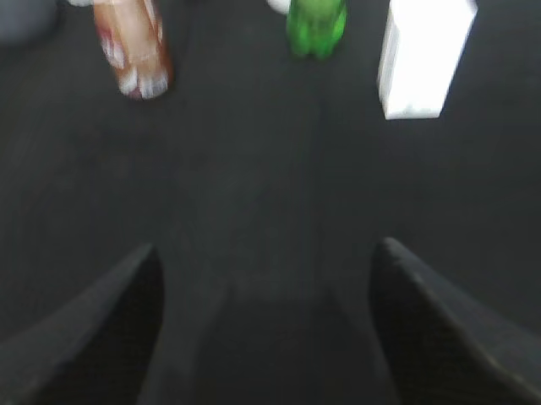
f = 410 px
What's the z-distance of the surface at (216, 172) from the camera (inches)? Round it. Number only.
14
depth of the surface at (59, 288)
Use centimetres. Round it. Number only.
30
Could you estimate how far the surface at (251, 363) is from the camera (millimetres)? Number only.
265
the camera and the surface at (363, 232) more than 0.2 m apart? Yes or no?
Yes
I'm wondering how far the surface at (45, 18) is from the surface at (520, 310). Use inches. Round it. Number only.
21
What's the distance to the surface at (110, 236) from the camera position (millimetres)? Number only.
324
